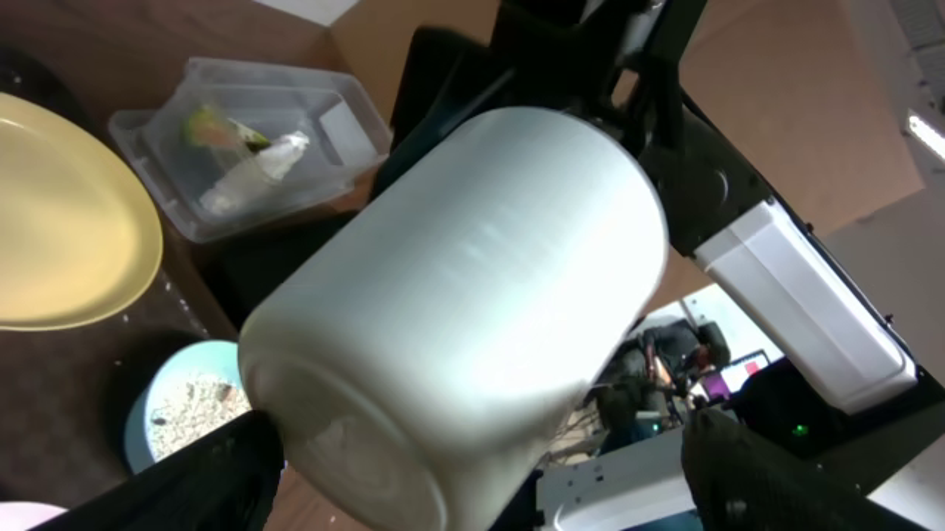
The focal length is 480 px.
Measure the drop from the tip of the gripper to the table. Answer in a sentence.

I'd estimate 31.9cm.

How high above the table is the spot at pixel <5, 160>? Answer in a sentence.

Its height is 1.5cm.

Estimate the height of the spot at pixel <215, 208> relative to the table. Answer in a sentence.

It's 1.7cm up.

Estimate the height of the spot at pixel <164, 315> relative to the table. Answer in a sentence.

It's 0.0cm up.

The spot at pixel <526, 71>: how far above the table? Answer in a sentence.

Its height is 35.3cm.

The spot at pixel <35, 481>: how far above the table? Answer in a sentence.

Its height is 0.0cm.

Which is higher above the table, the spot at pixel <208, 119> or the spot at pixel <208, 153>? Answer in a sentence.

The spot at pixel <208, 119> is higher.

